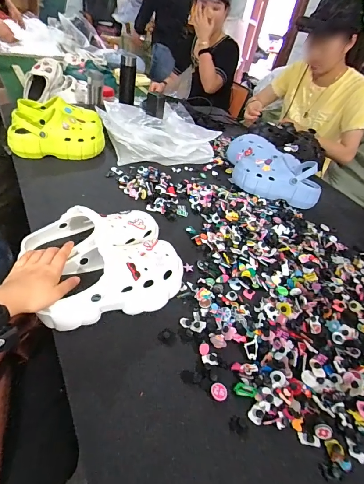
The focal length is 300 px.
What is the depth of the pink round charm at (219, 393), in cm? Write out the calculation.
Opposite edges: (219, 382), (219, 402)
Real span ≈ 2.9 cm
Span in the image = 402 - 382 = 20 px
Distance from the camera = focal length * real span / span in the image = 300 * 2.9 / 20 = 43.5 cm
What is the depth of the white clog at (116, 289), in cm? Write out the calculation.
Opposite edges: (39, 312), (182, 279)
Real span ≈ 25.3 cm
Span in the image = sqrt((182 - 39)^2 + (312 - 279)^2) = 147 px
Distance from the camera = focal length * real span / span in the image = 300 * 25.3 / 147 = 51.6 cm
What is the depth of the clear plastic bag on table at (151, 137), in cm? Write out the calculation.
Opposite edges: (106, 132), (221, 132)
Real span ≈ 40.6 cm
Span in the image = 221 - 106 = 115 px
Distance from the camera = focal length * real span / span in the image = 300 * 40.6 / 115 = 105.9 cm
